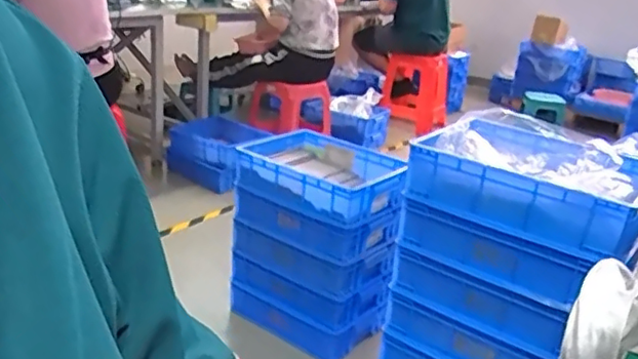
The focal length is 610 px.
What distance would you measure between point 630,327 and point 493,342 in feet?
1.985

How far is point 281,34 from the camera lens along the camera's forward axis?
8.098ft

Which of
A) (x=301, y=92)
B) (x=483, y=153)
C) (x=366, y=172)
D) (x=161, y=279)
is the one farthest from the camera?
(x=301, y=92)

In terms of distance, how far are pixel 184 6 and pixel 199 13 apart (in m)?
0.125

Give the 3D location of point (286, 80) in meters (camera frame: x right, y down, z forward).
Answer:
(-0.140, -0.430, 2.657)

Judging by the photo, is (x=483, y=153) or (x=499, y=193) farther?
(x=483, y=153)

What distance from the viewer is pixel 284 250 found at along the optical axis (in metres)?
1.566

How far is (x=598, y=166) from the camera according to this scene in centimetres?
103.6

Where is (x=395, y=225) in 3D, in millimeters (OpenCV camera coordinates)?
(193, 115, 1546)

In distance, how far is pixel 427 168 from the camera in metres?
1.101

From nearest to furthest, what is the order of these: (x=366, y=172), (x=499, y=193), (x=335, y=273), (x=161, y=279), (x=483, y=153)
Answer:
1. (x=161, y=279)
2. (x=499, y=193)
3. (x=483, y=153)
4. (x=335, y=273)
5. (x=366, y=172)

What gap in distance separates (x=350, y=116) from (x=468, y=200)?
1951 mm

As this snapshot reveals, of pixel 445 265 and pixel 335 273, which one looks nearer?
pixel 445 265

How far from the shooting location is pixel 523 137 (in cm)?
120.1

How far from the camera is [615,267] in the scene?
575 mm

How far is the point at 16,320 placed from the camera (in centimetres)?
17.9

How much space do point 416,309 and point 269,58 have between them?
1.619m

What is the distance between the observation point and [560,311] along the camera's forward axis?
1.004 metres

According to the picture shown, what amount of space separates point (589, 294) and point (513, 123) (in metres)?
0.700

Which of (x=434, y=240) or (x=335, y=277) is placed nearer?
(x=434, y=240)

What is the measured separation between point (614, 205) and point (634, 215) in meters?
0.030

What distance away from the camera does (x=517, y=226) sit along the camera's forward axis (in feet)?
3.338

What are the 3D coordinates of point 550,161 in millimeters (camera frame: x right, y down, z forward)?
(434, -34, 1148)
